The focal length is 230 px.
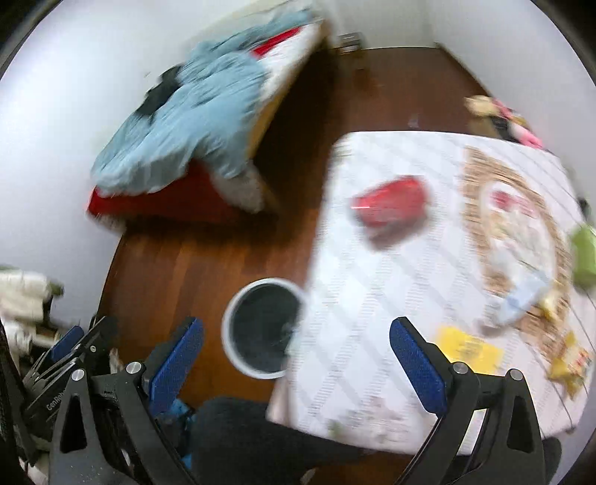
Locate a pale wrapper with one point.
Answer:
[522,299]

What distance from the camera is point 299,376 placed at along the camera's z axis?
0.971 ft

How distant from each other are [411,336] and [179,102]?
1.360m

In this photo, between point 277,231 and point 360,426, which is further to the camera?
point 277,231

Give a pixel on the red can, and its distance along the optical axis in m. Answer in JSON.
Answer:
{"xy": [391, 205], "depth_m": 0.290}

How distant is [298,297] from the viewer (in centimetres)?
53.7

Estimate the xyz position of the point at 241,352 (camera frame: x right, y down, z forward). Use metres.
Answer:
(-0.145, 0.260, 0.554)

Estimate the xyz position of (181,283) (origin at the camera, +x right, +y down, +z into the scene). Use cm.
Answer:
(-60.3, 15.8, 109.5)

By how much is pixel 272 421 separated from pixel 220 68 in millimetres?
1499

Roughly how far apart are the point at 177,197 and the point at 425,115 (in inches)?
53.13

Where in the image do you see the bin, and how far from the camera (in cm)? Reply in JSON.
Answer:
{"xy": [261, 328], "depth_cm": 69.1}

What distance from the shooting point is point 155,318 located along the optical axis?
3.526ft

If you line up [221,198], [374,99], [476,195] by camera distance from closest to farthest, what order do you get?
[476,195] → [221,198] → [374,99]

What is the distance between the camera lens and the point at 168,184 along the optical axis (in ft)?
2.534

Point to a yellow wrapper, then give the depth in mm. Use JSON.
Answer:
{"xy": [468, 349], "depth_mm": 212}

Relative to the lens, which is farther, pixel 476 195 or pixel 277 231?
pixel 277 231

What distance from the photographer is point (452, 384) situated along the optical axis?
5.5 centimetres

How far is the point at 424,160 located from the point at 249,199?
1.925 ft

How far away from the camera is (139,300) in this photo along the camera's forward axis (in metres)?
1.198

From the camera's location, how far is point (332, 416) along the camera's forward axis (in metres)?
0.253

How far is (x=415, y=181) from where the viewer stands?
284 mm
